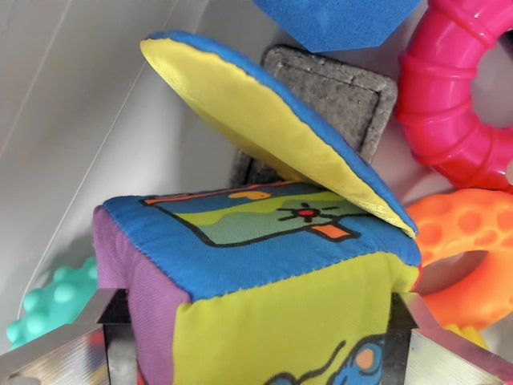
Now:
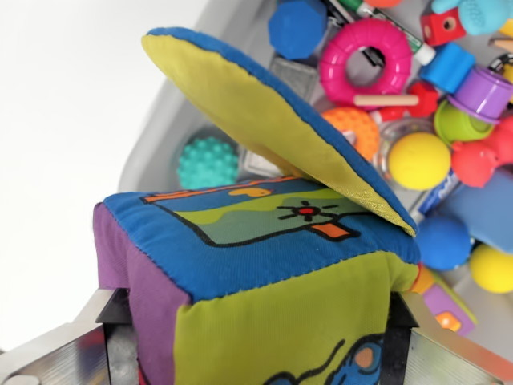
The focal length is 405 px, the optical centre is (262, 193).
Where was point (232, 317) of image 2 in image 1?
moved
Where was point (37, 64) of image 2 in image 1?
out of view
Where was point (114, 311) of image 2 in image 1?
on the gripper
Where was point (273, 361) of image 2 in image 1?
moved
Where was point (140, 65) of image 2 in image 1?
out of view
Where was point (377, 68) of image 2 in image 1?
out of view
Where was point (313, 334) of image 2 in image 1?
moved
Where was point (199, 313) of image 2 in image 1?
moved
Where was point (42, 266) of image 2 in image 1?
out of view
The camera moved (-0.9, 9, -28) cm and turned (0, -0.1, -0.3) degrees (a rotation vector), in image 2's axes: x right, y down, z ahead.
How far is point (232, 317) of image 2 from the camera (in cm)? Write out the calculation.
Match in image 1: it moved, so can't triangulate
Estimated depth ~ 7.3 cm
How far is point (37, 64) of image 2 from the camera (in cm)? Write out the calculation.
Match in image 1: out of view, so can't triangulate
Estimated depth ~ 46.0 cm
